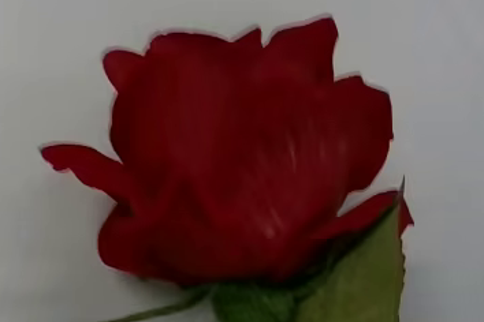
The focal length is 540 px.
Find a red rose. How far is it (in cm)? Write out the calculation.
Position in the image: (213, 158)
Edge pixels: (207, 36), (231, 279)
Size in the image = sqrt((231 - 207)**2 + (279 - 36)**2) = 244 px
Physical size ~ 6.0 cm
Depth = focal length * physical size / size in the image = 540 * 6.0 / 244 = 13.3 cm
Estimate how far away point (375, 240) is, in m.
0.125
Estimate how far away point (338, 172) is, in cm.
13.0
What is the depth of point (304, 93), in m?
0.128
